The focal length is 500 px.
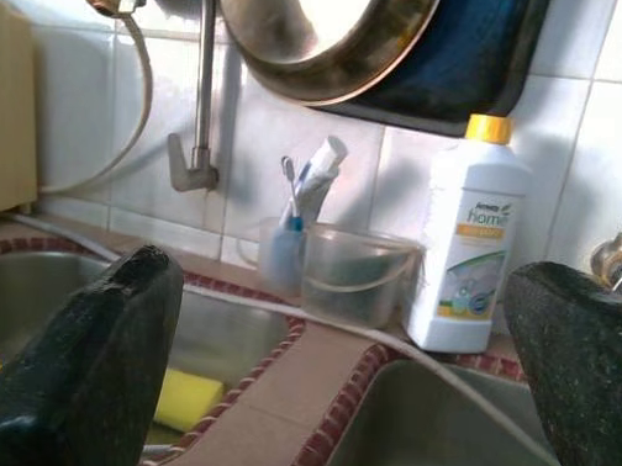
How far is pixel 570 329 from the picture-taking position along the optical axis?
0.255ft

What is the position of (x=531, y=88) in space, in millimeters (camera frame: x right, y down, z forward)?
(222, -146, 504)

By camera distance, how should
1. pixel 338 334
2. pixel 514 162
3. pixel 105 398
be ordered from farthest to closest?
pixel 338 334 > pixel 514 162 > pixel 105 398

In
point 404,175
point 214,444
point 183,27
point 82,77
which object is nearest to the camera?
point 214,444

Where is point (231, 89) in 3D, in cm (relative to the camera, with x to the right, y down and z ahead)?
(-9.9, -17.9, 61.7)

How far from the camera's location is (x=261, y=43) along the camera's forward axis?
1.722 feet

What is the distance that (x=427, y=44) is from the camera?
477mm

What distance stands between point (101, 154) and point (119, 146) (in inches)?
1.38

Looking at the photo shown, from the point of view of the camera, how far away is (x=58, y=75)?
707mm

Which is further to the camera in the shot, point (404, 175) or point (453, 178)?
point (404, 175)

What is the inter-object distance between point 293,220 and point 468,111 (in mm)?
211

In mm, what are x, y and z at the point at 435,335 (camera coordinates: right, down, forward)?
(121, 100, 478)

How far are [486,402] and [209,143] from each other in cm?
43.9

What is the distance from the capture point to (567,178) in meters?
0.505

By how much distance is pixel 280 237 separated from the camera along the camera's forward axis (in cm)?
55.4

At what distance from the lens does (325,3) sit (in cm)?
47.3

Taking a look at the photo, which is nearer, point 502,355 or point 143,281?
point 143,281

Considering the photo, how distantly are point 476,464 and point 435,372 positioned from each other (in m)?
0.108

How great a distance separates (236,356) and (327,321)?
14.4 cm

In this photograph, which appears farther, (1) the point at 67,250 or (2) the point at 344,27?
(1) the point at 67,250

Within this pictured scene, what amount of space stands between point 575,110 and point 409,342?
28.3cm

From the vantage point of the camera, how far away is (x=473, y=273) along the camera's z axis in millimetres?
464

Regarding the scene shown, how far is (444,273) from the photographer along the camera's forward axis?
0.462 meters
